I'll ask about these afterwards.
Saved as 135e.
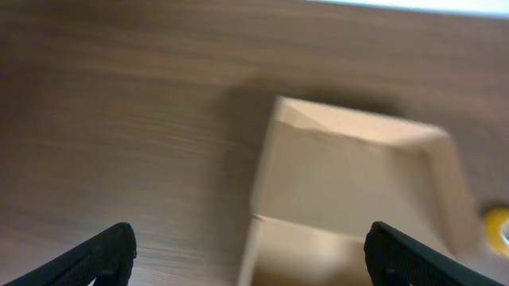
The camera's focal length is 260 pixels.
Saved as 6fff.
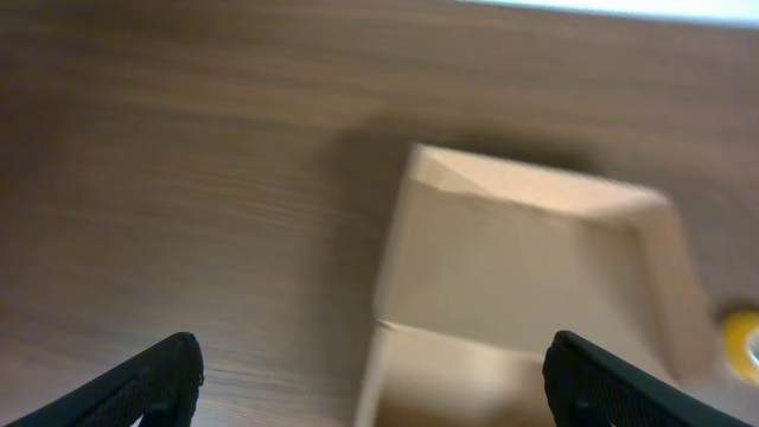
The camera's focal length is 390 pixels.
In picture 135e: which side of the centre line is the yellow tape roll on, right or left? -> right
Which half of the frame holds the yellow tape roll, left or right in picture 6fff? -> right
